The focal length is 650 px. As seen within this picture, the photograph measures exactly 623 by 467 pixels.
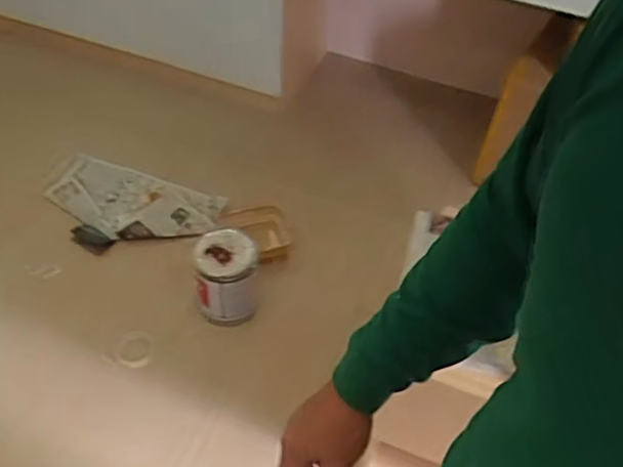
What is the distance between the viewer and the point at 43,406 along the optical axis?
144.0cm

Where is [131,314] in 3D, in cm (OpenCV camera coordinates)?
(-44.7, 20.2, 162.2)

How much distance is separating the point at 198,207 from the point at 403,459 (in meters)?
0.94

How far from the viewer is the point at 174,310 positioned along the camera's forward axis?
1.64 m

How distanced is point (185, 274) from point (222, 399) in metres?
0.36

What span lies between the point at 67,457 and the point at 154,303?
421 millimetres

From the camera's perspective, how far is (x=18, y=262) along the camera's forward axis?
1696mm

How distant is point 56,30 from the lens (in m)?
2.21

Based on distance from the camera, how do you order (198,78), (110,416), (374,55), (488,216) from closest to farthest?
(488,216)
(110,416)
(198,78)
(374,55)

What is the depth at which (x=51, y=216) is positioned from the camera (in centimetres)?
181.1

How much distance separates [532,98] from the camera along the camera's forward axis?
176.3cm

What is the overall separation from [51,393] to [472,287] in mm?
1211

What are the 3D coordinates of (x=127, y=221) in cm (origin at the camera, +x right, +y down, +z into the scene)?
(-50.5, -3.2, 179.2)

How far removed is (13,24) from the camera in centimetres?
223.3

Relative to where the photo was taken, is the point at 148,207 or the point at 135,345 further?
the point at 148,207

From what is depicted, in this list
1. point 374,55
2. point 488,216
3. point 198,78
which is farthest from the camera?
point 374,55

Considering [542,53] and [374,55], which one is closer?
[542,53]

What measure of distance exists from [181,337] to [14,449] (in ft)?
1.41

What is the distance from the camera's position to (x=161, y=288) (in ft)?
5.50

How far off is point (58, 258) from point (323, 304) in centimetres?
70.3

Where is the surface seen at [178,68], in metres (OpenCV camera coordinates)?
(-0.426, -0.532, 2.099)

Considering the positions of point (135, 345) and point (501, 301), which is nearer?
point (501, 301)

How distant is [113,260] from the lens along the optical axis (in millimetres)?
1719
